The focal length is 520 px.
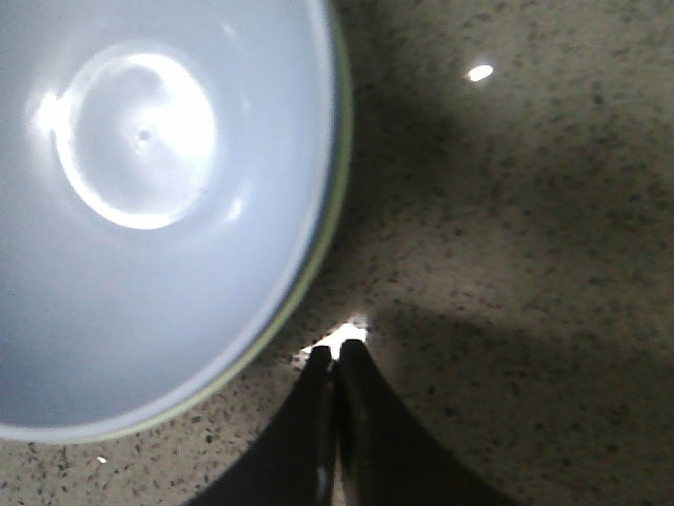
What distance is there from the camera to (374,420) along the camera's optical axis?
0.081 metres

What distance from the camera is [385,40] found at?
6.36 inches

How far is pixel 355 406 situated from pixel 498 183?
91 millimetres

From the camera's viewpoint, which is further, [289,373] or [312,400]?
[289,373]

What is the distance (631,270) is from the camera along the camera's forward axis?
0.143 metres

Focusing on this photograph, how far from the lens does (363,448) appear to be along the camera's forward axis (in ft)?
0.241

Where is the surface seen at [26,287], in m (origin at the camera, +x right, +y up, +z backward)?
(-0.088, -0.013, -0.149)

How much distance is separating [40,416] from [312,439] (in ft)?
0.246

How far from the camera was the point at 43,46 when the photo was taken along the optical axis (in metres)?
0.154

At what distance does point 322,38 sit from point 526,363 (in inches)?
4.17

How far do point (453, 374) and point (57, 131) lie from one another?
0.143 m

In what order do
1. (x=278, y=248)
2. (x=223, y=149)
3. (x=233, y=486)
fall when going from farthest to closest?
(x=223, y=149)
(x=278, y=248)
(x=233, y=486)

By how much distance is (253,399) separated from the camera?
16.3 cm

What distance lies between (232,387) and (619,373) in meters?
0.113

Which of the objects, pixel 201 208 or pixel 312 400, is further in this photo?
pixel 201 208

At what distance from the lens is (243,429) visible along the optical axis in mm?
164

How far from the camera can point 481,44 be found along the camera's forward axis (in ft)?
0.509

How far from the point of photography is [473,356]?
0.492 ft

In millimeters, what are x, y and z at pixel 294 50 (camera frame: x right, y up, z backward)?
(-10, 47, -130)

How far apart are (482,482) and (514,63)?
4.92 inches

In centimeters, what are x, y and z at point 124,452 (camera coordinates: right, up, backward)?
(-6.9, -7.0, -17.2)

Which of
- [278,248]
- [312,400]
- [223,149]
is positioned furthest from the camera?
[223,149]

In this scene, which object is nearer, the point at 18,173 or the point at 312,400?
the point at 312,400
